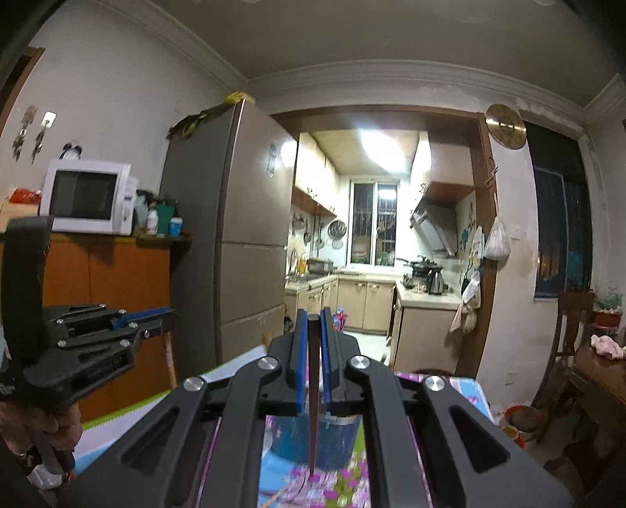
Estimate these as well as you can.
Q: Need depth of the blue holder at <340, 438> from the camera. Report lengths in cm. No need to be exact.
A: approximately 29cm
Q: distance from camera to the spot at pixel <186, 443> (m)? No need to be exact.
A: approximately 0.04m
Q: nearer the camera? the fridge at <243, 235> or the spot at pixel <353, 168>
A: the fridge at <243, 235>
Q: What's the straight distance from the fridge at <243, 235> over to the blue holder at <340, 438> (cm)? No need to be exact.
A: approximately 93cm
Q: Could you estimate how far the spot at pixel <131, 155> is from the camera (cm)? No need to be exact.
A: approximately 94cm
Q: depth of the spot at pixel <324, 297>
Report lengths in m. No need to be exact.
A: approximately 2.64m
